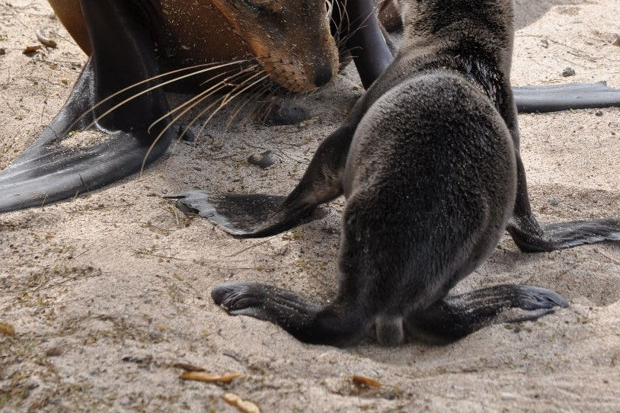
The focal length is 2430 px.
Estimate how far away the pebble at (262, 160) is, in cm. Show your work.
Edges: (248, 162), (277, 154)
Actual size: about 9.7 cm
Size in the image = sqrt((277 - 248)^2 + (162 - 154)^2) = 30 px
Distance from the camera = focal length * actual size / size in the image = 2430 * 9.7 / 30 = 785.7 cm
